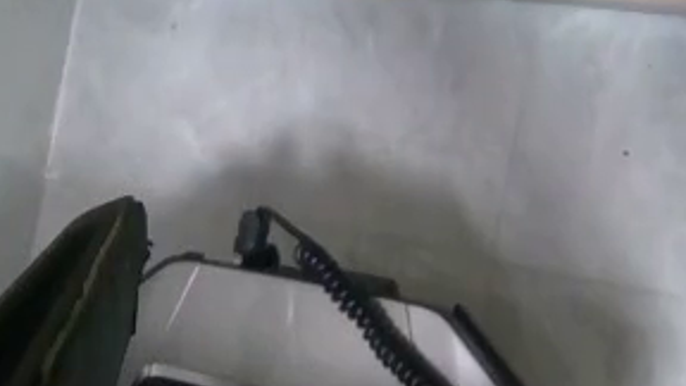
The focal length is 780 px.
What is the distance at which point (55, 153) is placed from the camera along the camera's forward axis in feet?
3.04

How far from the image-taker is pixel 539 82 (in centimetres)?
76.1

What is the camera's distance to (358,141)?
0.82m

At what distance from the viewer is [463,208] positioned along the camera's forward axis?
774 millimetres

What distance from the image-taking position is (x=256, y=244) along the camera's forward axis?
62.3cm

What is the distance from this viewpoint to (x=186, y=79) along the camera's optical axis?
89.0 centimetres

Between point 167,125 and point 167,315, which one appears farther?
point 167,125

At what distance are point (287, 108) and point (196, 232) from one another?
0.17 m

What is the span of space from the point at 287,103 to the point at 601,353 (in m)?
0.41

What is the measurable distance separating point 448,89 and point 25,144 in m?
0.47

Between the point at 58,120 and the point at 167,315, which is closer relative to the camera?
the point at 167,315

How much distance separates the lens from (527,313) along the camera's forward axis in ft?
2.42

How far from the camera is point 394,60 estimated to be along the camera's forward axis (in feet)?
2.67

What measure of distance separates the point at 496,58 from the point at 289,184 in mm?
250

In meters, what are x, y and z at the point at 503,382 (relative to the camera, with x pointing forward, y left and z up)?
(0.526, -0.112, -0.130)

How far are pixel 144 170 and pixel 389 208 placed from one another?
0.948 feet

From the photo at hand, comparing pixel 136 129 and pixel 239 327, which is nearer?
pixel 239 327

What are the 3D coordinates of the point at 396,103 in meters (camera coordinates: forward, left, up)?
(0.809, -0.057, 0.091)

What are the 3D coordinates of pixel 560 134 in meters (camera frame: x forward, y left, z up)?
(0.749, -0.212, 0.056)

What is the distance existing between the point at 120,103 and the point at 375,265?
1.157 feet

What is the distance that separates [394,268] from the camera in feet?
2.60
